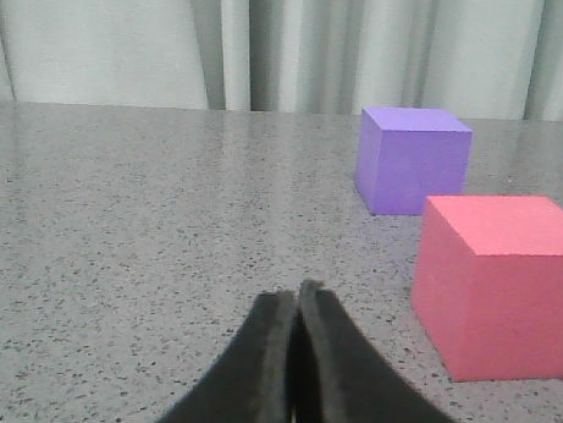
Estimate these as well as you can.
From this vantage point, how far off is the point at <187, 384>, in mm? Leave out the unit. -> 241
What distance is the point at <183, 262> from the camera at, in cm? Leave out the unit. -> 33.2
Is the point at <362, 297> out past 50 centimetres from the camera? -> no
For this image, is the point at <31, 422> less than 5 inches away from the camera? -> no
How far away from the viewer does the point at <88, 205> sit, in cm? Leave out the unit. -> 39.4
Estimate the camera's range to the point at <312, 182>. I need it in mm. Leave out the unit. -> 453
